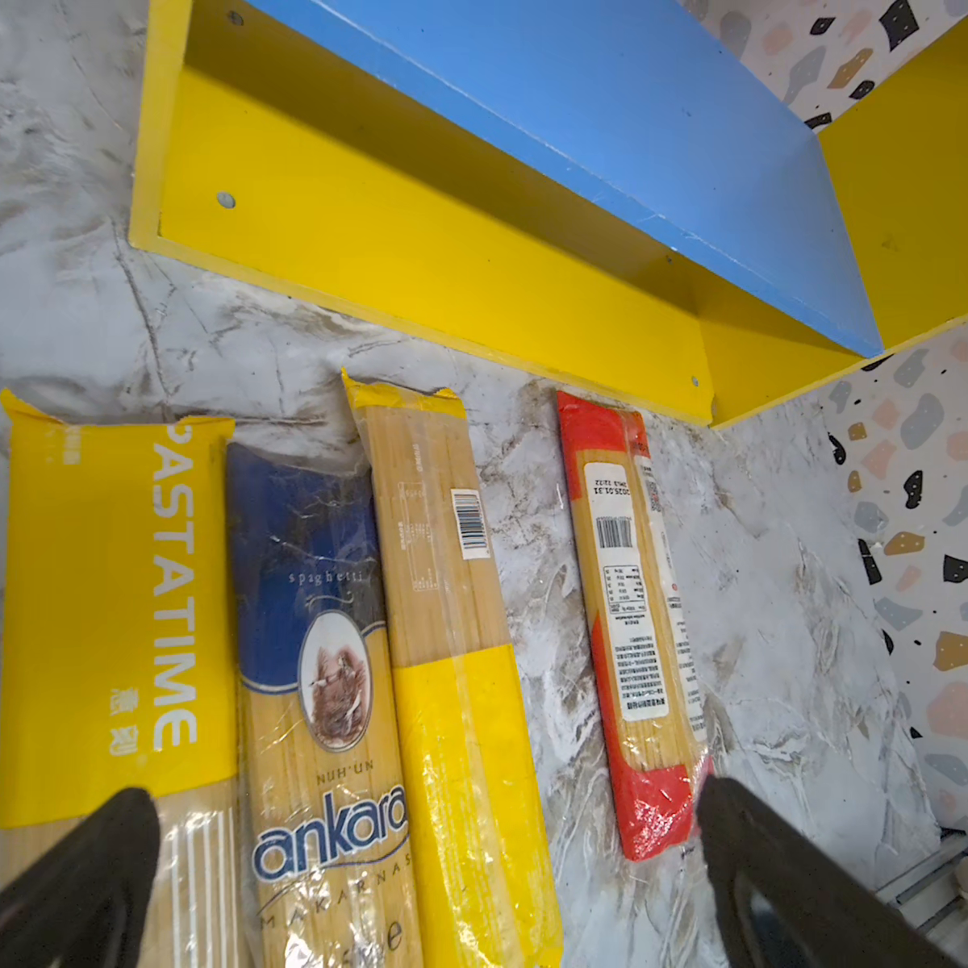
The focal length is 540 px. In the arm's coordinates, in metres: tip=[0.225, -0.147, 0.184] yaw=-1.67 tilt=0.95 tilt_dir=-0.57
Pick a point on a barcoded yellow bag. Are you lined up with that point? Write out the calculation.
Barcoded yellow bag: pixel (117, 613)
Where the gripper would land if it went straight down: (224, 768)
Error right in the picture ≈ -0.046 m
Error up in the picture ≈ 0.053 m
Picture right, in the arm's axes = (cos(yaw), sin(yaw)) = (cos(-1.67), sin(-1.67)) = (-0.099, -0.995)
Picture up, in the arm's axes = (-sin(yaw), cos(yaw)) = (0.995, -0.099)
Move = error right × picture right + error up × picture up = -0.046 × (-0.099, -0.995) + 0.053 × (0.995, -0.099) = (0.057, 0.041) m
New position = tip + move = (0.225, -0.147) + (0.057, 0.041) = (0.282, -0.106) m
Distance to move = √(0.057² + 0.041²) = 0.070 m
Lined up (within 0.02 m)? 0.070 ≥ 0.02, so no
